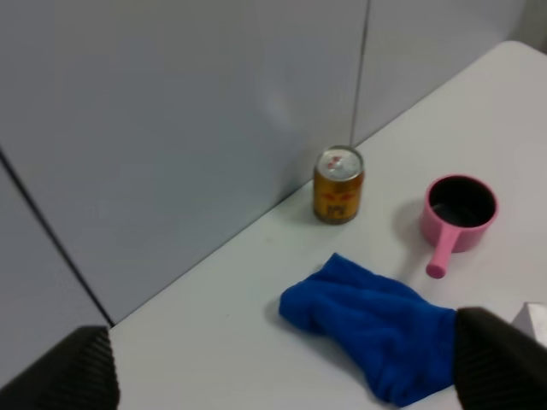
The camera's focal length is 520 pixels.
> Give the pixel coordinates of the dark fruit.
I can't tell, because I don't see any dark fruit.
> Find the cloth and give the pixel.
(375, 329)
